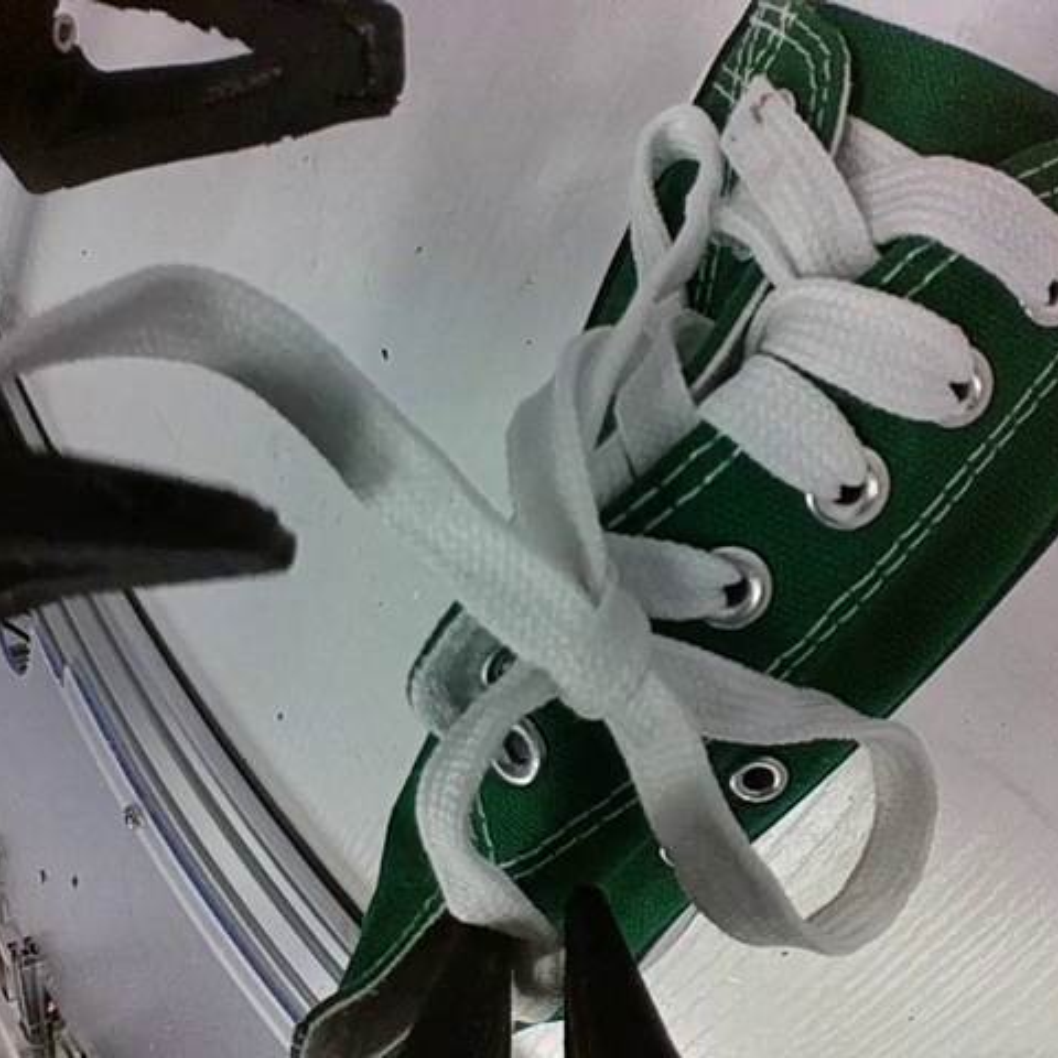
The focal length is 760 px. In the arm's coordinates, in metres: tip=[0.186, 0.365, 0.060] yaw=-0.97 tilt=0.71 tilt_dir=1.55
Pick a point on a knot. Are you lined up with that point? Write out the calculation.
Knot: pixel (602, 673)
Going straight down, the gripper lands at: (556, 909)
Offset right in the image ≈ 0.015 m
Offset up in the image ≈ 0.039 m
Image right, in the arm's axes = (cos(yaw), sin(yaw)) = (cos(-0.97), sin(-0.97)) = (0.565, -0.825)
Image up, in the arm's axes = (-sin(yaw), cos(yaw)) = (0.825, 0.565)
Move = offset right × image right + offset up × image up = 0.015 × (0.565, -0.825) + 0.039 × (0.825, 0.565) = (0.041, 0.010) m
Target = tip + move = (0.186, 0.365) + (0.041, 0.010) = (0.227, 0.375) m
Distance to move = √(0.041² + 0.010²) = 0.042 m
Lined up (within 0.02 m)? 0.042 ≥ 0.02, so no
